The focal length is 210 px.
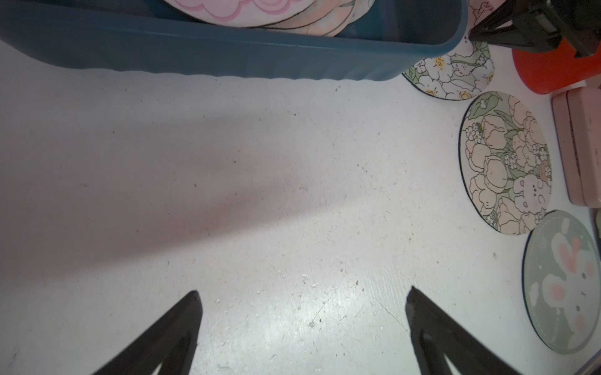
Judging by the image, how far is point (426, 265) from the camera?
22.8cm

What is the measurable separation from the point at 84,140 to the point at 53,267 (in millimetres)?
83

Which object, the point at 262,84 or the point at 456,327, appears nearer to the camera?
the point at 456,327

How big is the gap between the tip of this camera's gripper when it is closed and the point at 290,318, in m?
0.10

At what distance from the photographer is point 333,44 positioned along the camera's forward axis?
135 millimetres

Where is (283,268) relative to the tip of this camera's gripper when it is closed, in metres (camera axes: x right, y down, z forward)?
(-0.016, 0.019, 0.089)

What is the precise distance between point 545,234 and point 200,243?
0.43 meters

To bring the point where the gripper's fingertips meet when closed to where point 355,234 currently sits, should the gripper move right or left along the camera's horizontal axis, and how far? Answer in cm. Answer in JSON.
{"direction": "right", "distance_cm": 5.3}

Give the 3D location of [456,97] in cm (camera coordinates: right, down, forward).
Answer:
(19.5, -10.2, 26.5)

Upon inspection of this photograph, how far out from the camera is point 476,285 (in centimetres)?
24.6

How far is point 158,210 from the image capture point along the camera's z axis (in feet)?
0.53

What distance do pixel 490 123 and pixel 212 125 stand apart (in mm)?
342

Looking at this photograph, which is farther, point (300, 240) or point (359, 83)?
point (359, 83)

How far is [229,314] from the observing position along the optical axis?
0.17 m

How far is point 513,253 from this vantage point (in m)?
0.27

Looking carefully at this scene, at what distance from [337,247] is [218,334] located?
0.12 m

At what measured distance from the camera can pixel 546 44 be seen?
0.22 m

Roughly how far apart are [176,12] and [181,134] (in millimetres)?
96

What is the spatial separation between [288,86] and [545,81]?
0.38 metres

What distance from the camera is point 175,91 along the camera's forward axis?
6.80 inches

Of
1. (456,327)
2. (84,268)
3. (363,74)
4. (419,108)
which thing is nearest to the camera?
(456,327)

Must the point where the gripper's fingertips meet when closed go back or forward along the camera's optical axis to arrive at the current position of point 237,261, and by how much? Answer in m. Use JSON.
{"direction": "forward", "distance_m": 0.079}

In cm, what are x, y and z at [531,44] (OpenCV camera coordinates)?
(25.0, -14.2, 22.8)

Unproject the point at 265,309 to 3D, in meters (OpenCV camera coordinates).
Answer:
(-0.031, 0.099, 0.177)

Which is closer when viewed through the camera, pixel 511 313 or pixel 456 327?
pixel 456 327

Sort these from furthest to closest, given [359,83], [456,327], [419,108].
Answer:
[419,108]
[359,83]
[456,327]

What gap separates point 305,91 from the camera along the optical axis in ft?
0.68
